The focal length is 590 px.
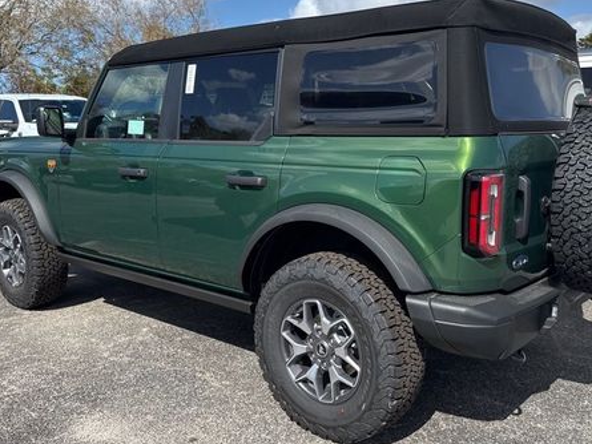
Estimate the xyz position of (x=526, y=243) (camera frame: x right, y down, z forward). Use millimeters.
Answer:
(1009, 96, 2572)

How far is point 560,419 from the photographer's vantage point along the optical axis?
295 cm

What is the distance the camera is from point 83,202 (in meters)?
4.03

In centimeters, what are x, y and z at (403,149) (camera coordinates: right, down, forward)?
(46, -31, 251)

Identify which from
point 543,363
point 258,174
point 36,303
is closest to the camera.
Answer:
point 258,174

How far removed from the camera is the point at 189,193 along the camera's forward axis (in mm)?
3309

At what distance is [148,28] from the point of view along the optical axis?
33502 millimetres

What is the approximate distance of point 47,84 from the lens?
2942 cm

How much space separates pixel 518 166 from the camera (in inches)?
97.1

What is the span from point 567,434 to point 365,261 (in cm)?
128

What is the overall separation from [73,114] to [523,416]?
36.2 feet

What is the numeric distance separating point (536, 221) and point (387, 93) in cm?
88

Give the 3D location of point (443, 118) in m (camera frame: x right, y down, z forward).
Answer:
(0.62, -0.43, 2.46)

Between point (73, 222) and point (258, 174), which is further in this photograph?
point (73, 222)

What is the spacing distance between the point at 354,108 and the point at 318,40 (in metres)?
0.42

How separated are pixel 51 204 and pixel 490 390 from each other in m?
3.21

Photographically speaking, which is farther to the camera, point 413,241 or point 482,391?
point 482,391

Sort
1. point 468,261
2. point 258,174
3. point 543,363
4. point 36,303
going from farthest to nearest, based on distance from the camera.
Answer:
point 36,303 > point 543,363 > point 258,174 > point 468,261

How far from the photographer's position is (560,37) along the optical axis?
324 cm

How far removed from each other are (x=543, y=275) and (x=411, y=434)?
98 cm

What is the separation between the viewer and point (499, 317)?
237 cm

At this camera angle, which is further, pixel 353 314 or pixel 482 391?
pixel 482 391

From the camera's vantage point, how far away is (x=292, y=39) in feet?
9.87
